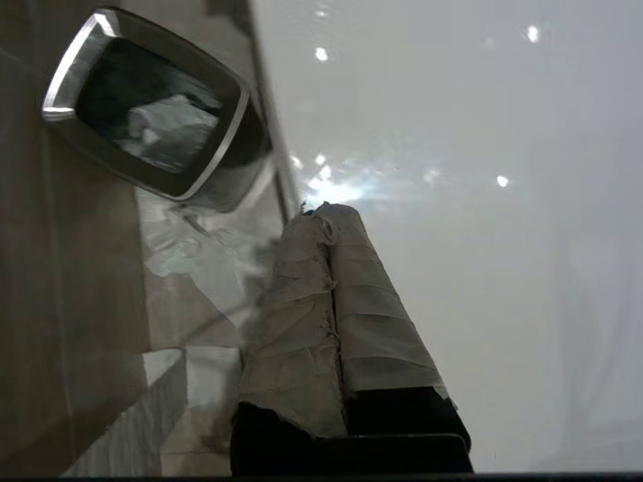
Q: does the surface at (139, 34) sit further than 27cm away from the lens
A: Yep.
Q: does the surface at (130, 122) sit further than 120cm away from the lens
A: Nope.
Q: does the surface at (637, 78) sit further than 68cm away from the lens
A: Nope.
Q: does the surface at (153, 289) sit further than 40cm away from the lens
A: Yep.
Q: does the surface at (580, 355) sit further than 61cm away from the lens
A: Nope.
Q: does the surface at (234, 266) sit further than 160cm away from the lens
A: Nope.
